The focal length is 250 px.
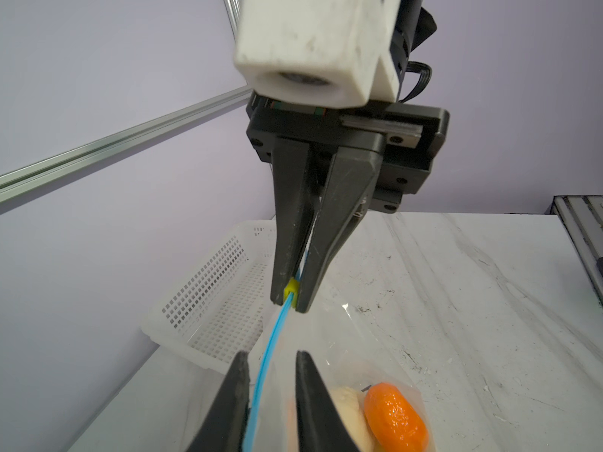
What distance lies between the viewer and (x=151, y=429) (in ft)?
1.294

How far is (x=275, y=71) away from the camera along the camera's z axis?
0.061 meters

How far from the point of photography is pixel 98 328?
44.5 centimetres

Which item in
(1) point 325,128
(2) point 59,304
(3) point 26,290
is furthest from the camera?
(2) point 59,304

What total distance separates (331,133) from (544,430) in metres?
0.418

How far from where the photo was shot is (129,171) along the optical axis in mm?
477

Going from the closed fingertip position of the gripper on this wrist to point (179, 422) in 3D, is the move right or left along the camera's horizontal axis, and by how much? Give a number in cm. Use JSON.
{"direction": "left", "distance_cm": 18.9}

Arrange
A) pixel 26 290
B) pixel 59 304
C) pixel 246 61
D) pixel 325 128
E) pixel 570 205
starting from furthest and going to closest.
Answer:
pixel 570 205, pixel 59 304, pixel 26 290, pixel 325 128, pixel 246 61

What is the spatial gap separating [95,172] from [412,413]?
0.577 metres

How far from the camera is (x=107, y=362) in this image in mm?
464

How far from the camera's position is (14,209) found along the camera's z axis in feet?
1.099

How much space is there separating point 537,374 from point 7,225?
2.513 ft

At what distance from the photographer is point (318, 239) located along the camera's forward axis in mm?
125

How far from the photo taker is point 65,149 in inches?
15.01

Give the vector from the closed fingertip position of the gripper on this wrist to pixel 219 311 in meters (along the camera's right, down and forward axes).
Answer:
(-0.179, 0.134, 0.476)

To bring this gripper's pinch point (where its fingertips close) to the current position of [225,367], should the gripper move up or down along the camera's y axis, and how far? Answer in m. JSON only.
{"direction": "down", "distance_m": 0.131}

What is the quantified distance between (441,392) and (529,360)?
0.419ft

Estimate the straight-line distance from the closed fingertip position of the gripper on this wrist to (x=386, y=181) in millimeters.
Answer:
114

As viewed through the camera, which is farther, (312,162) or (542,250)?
(542,250)

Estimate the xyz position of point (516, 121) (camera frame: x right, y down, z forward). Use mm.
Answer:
(465, -215, 609)

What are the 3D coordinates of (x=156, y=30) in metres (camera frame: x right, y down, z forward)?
(-0.309, -0.390, 0.505)

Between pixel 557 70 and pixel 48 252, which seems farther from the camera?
pixel 557 70

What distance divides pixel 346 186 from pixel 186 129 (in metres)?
0.593

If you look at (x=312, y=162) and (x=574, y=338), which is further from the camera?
(x=574, y=338)

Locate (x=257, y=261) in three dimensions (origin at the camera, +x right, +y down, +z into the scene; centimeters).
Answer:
(-12.5, 9.1, 69.0)

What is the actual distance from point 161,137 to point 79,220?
23.0 cm

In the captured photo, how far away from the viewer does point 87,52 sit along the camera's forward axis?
0.399 meters
